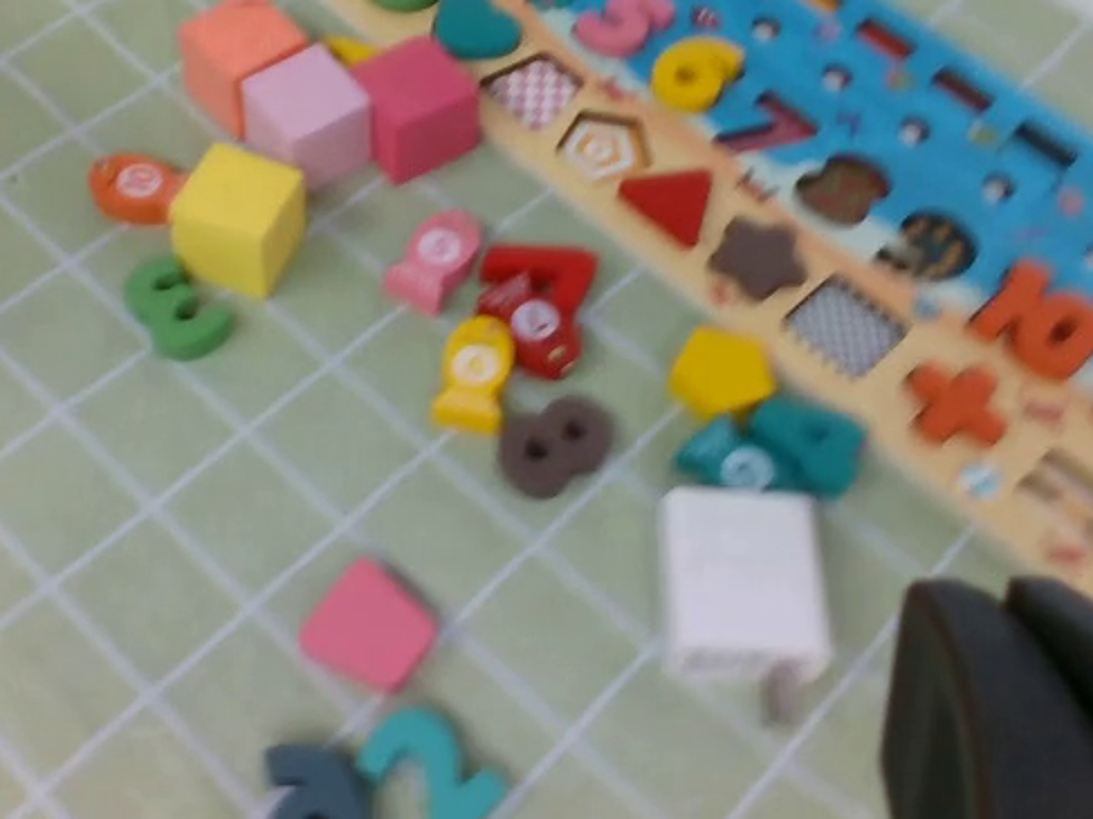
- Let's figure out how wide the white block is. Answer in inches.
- 1.9 inches
